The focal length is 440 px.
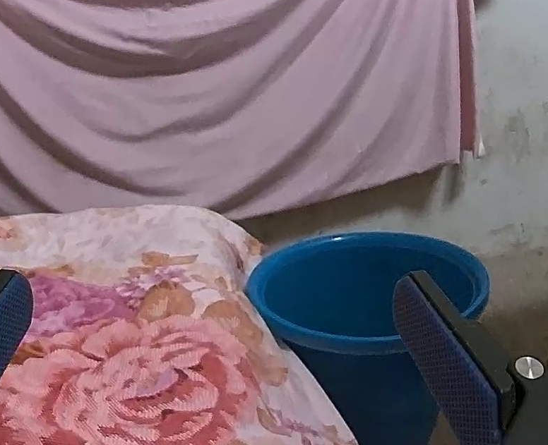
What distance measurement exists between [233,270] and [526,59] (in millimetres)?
1427

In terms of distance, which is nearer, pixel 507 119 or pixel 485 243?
pixel 507 119

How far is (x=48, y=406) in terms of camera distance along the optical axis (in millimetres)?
179

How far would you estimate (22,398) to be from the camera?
0.180 metres

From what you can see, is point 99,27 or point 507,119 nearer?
point 99,27

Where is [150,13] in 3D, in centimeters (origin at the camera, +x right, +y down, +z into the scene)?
(-35.0, -60.3, 111.2)

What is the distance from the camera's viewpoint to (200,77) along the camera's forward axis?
1186mm

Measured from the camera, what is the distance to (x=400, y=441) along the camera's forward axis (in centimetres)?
42.6

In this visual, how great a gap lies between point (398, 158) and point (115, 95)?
876 millimetres

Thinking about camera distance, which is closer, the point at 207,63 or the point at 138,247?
the point at 138,247

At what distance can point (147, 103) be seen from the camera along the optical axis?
1.182 metres

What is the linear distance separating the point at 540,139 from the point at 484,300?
1.360 metres

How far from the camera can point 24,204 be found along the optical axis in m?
1.161

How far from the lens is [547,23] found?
1.278 metres

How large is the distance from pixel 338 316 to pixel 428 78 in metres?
0.930

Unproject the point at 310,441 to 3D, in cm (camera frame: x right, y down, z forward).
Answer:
(2.4, 12.3, 22.0)

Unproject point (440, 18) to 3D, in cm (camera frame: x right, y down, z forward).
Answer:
(54.1, -60.1, 117.4)

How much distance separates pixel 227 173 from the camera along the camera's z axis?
123.9 cm

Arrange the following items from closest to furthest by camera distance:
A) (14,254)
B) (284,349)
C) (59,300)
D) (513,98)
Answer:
(59,300) < (284,349) < (14,254) < (513,98)

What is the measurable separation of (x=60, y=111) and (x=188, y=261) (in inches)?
38.69

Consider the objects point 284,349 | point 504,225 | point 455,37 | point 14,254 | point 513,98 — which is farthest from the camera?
point 504,225

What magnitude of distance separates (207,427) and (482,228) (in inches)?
60.33

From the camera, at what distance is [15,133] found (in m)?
1.110
